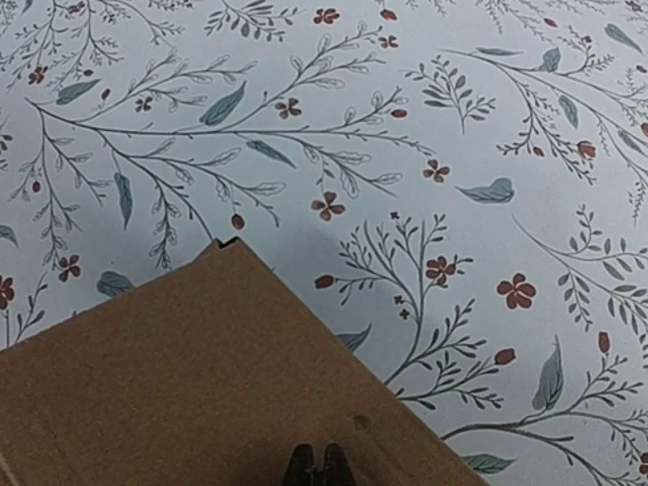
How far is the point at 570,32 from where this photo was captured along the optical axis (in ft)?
0.810

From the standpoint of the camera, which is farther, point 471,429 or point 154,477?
point 471,429

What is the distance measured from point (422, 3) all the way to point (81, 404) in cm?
28.4

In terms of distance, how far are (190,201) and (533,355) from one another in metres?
0.172

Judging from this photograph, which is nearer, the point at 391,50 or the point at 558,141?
the point at 558,141

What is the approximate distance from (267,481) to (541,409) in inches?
4.72

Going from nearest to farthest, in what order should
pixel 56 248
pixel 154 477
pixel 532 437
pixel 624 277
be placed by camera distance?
pixel 154 477, pixel 532 437, pixel 624 277, pixel 56 248

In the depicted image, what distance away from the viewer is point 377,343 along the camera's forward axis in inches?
7.10

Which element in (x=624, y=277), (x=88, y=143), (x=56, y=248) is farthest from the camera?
(x=88, y=143)

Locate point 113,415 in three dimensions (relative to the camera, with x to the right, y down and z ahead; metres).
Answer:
(-0.056, 0.047, 0.106)

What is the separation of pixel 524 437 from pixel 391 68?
0.198 meters

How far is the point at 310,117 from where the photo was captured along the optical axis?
227 mm

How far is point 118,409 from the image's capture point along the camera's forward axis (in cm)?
10.7

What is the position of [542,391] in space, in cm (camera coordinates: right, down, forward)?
(9.1, 6.2, 16.7)

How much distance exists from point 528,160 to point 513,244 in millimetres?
48

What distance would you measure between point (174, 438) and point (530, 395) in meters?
0.139

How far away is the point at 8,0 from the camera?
31.9cm

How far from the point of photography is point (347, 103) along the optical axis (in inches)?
9.02

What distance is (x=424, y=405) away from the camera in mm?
169

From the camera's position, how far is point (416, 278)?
0.190 m

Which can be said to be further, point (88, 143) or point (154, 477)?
point (88, 143)

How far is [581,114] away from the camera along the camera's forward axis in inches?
8.65

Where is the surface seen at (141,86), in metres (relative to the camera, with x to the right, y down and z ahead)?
(-0.110, -0.094, 0.247)
